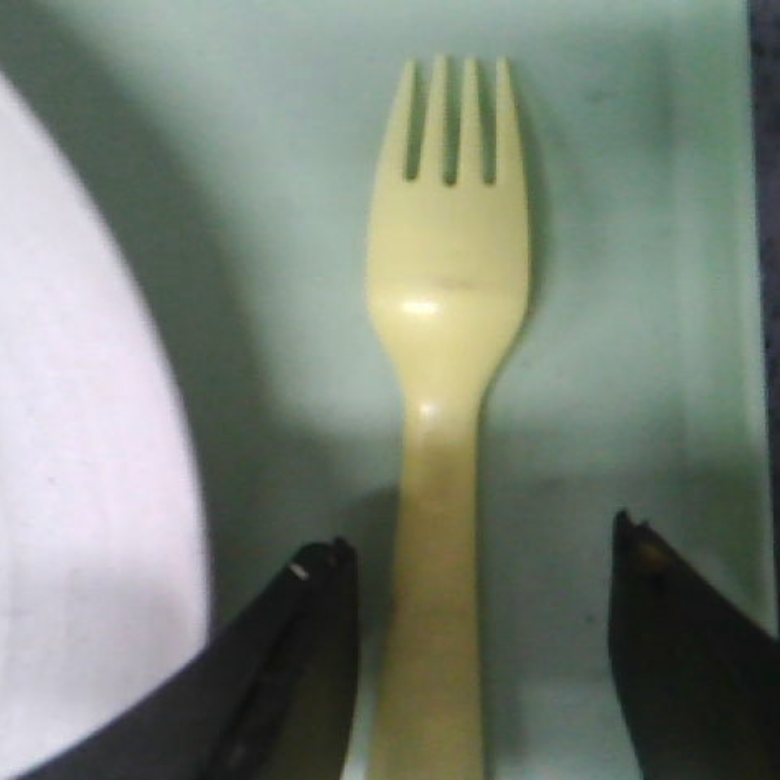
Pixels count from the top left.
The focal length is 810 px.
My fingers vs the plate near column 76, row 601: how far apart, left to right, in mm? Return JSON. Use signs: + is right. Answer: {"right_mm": -62}
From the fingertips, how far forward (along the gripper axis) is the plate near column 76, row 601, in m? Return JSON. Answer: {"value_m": 0.006}
